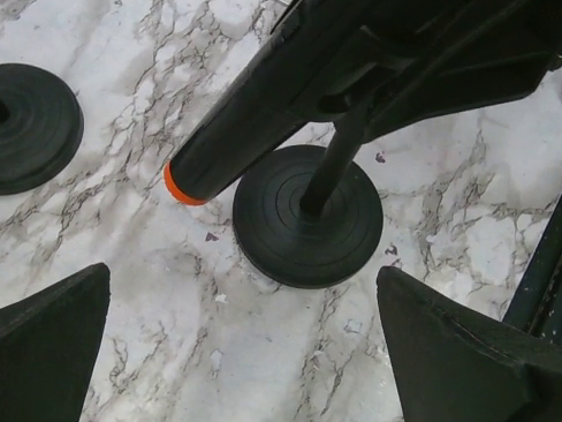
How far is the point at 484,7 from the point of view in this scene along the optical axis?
0.437ft

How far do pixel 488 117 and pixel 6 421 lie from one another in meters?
0.416

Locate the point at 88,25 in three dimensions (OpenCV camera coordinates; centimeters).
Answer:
(-17.2, -16.5, 39.7)

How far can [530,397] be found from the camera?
66 mm

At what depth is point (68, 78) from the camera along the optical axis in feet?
1.225

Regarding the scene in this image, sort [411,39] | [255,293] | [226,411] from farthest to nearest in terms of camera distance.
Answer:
1. [255,293]
2. [226,411]
3. [411,39]

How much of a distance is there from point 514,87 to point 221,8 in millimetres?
302

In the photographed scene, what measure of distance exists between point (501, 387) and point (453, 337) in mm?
18

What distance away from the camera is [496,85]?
199mm

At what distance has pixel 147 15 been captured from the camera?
408 mm

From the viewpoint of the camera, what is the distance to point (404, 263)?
0.342 meters

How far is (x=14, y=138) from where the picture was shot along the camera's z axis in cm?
32.4

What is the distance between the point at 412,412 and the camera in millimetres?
117

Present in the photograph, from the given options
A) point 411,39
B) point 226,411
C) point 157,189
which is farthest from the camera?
point 157,189

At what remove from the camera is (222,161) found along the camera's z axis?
213 millimetres

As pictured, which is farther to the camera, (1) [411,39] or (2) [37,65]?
(2) [37,65]

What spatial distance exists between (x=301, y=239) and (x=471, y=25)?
203 millimetres

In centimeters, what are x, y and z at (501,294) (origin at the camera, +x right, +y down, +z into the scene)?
(16.5, 6.2, 34.1)

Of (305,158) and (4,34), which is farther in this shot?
(4,34)

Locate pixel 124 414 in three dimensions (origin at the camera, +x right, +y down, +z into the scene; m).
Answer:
(-0.100, 0.130, 0.280)

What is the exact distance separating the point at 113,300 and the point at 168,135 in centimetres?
13.7

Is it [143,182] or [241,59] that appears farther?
[241,59]

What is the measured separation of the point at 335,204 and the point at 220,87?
5.73 inches
